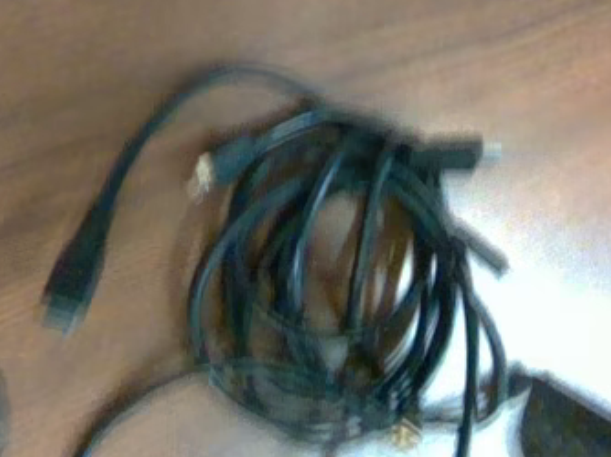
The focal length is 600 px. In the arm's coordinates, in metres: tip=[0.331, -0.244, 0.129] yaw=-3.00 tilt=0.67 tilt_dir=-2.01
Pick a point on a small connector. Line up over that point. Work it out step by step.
Small connector: at (70, 287)
Going straight down, the gripper lands at: (114, 308)
Error right in the image ≈ -0.018 m
Error up in the image ≈ 0.010 m
Image right, in the arm's axes = (cos(yaw), sin(yaw)) = (cos(-3.00), sin(-3.00)) = (-0.990, -0.141)
Image up, in the arm's axes = (-sin(yaw), cos(yaw)) = (0.141, -0.990)
Move = error right × image right + error up × image up = -0.018 × (-0.990, -0.141) + 0.010 × (0.141, -0.990) = (0.019, -0.007) m
New position = tip + move = (0.331, -0.244) + (0.019, -0.007) = (0.350, -0.251) m
Distance to move = √(0.019² + (-0.007)²) = 0.02025 m
Already lined up (within 0.02 m)? 0.02025 ≥ 0.02, so no
